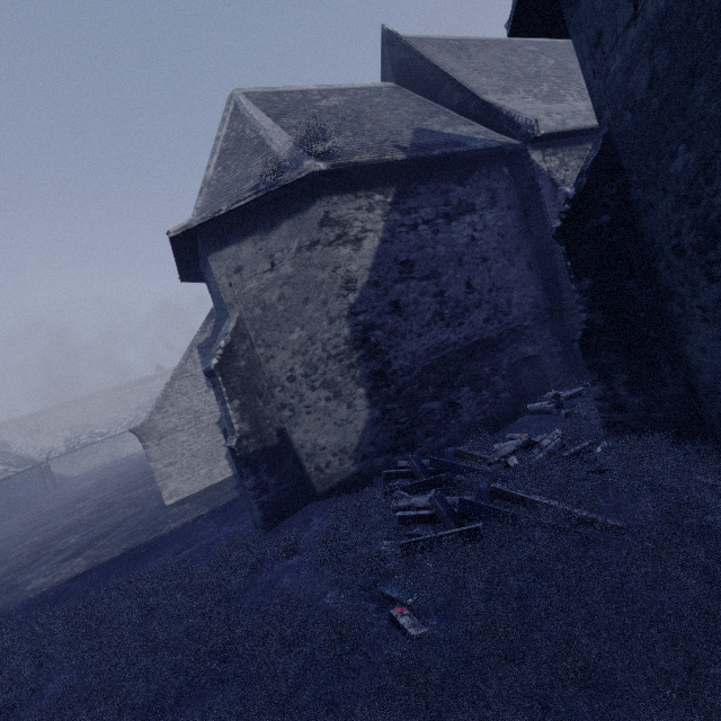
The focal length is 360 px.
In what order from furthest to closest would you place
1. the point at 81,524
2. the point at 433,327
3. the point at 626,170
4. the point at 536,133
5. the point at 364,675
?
the point at 81,524 → the point at 536,133 → the point at 433,327 → the point at 626,170 → the point at 364,675

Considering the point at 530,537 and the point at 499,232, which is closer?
the point at 530,537

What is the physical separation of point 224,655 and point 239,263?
24.5ft

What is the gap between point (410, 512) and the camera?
19.6ft

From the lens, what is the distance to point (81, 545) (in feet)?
41.8

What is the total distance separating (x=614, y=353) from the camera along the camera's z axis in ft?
19.4

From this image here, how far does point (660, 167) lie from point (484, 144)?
5.94m

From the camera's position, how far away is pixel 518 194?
34.0 feet

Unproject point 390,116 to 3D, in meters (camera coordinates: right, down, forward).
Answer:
(0.86, -7.03, 10.39)

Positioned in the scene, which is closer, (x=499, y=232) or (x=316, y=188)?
(x=316, y=188)

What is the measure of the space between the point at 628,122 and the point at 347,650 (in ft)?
24.0

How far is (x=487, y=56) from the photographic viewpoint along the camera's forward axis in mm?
13320

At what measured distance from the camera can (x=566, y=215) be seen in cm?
579

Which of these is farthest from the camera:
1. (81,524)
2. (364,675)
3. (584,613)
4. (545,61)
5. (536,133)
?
(81,524)

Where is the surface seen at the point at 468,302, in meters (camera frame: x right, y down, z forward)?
(2.77, -1.49, 9.27)

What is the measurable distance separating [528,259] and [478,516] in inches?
311

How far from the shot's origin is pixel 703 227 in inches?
156

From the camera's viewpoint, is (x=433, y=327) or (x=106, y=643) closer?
(x=106, y=643)

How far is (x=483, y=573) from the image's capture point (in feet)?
13.9

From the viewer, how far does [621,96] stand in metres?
4.61

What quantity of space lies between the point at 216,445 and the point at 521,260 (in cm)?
1314

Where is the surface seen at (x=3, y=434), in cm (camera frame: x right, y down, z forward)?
(-4290, 888, 4338)

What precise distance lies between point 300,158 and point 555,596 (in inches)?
345
